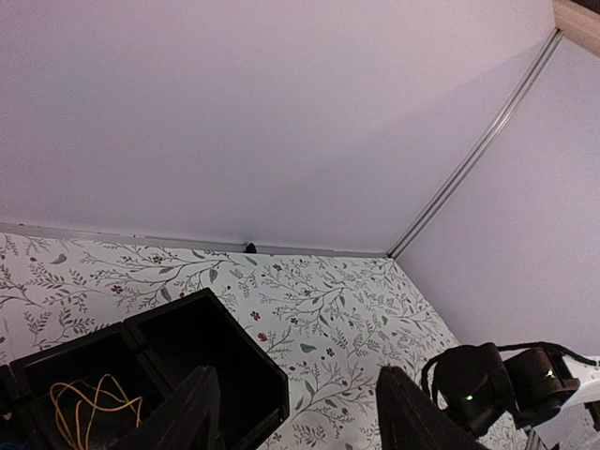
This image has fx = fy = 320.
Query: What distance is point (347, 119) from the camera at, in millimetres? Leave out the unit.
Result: 539
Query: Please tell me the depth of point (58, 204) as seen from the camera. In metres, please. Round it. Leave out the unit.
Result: 0.37
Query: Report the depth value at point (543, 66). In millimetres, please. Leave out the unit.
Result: 689
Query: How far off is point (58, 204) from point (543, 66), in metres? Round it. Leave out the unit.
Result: 1.22
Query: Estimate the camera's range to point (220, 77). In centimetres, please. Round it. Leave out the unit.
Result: 38
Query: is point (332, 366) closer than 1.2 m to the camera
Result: Yes
